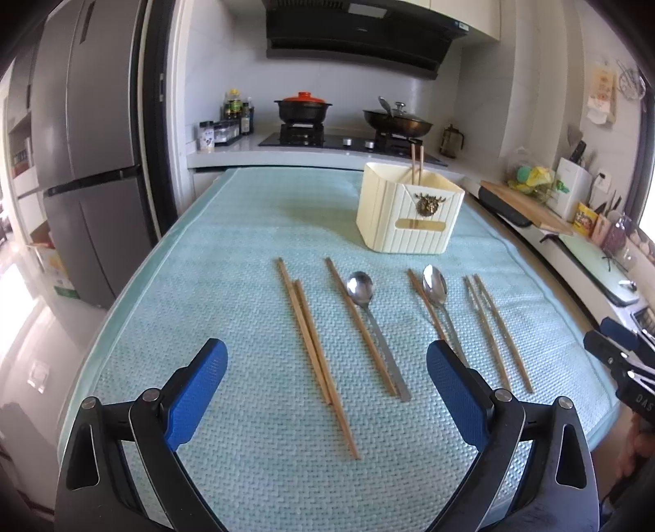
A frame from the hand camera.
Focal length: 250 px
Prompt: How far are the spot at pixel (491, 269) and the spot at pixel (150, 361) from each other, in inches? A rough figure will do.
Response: 22in.

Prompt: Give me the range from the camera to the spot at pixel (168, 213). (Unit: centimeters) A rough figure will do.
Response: 77cm.

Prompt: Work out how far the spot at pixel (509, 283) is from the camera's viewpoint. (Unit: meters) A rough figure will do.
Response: 0.38m.

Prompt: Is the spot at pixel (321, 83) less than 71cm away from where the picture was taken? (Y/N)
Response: N.

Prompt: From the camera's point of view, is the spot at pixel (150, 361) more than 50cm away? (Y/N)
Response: N.

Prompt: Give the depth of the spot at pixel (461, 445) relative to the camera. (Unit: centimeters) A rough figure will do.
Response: 17cm.

